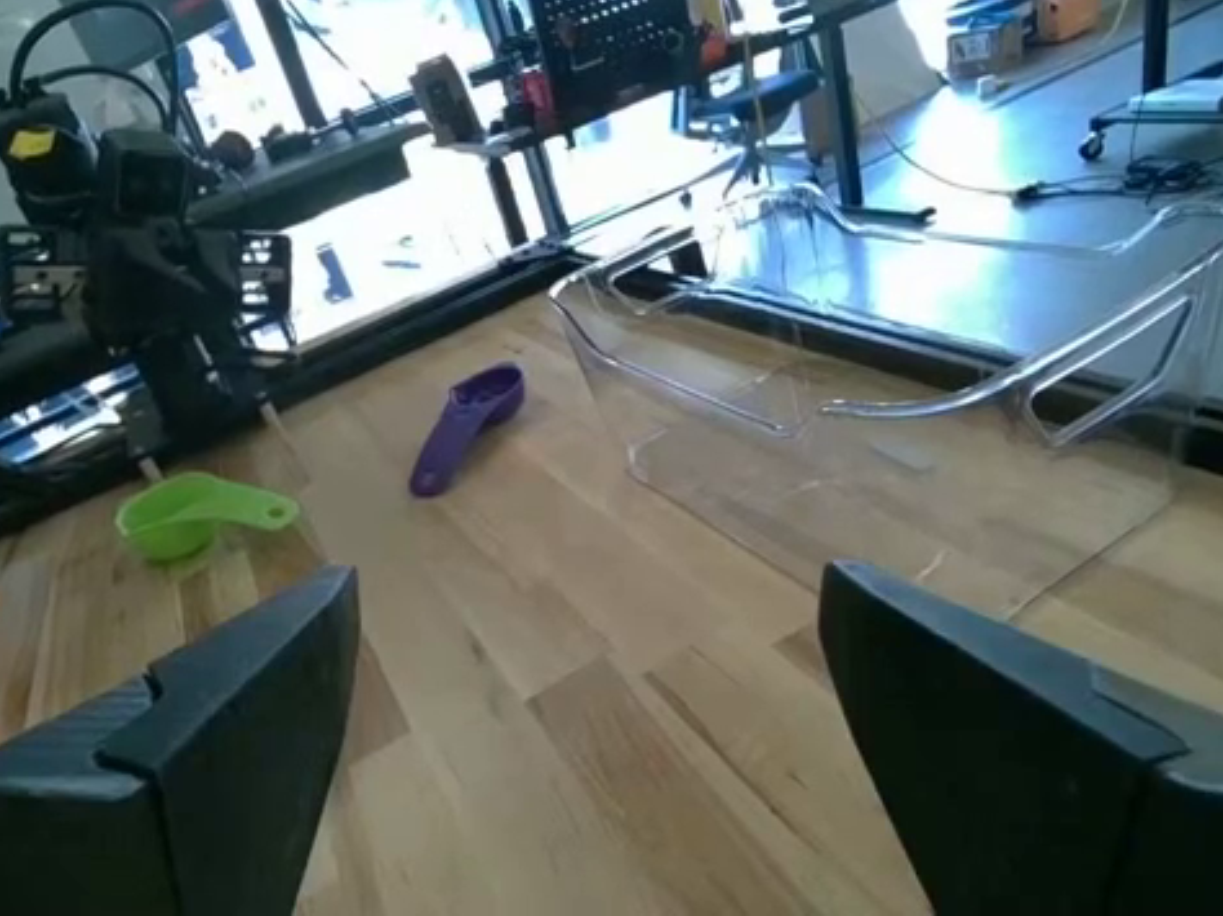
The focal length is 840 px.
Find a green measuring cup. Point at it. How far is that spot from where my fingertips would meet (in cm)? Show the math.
Where the fingertips would meet: pixel (600, 598), depth ≈ 10.9 cm
Green measuring cup: pixel (169, 519), depth ≈ 52.7 cm
Forward = object depth − fingertip depth = 52.7 − 10.9 = 41.8 cm
Right of the fingertips ≈ -23.1 cm
Down from the fingertips ≈ 2.2 cm
Distance = √(forward² + right² + down²) = √(41.8² + (-23.1)² + 2.2²) = 47.8 cm
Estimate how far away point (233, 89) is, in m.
2.73
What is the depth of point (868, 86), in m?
3.66
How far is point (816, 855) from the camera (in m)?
0.25
